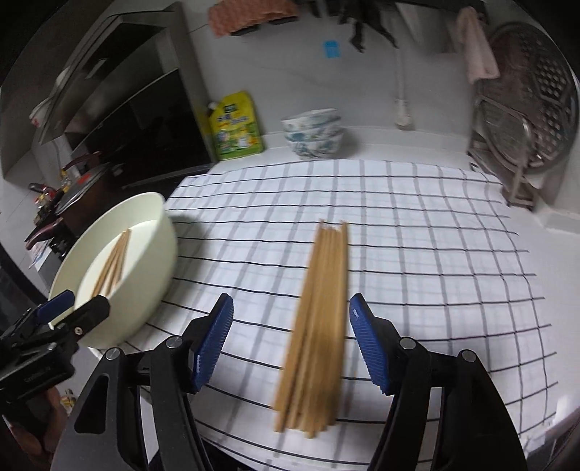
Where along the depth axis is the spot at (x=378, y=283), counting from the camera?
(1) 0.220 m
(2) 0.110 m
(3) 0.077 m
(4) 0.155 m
(1)
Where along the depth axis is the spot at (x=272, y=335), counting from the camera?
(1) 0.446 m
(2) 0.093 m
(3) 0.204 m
(3)
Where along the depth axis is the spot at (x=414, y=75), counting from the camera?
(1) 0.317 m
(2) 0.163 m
(1)
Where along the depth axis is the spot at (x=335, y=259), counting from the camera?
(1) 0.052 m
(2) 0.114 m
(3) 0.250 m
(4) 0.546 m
(3)
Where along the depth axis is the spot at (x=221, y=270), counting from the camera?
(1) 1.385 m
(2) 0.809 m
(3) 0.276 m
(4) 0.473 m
(3)
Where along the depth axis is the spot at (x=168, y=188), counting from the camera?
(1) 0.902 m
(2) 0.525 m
(2)
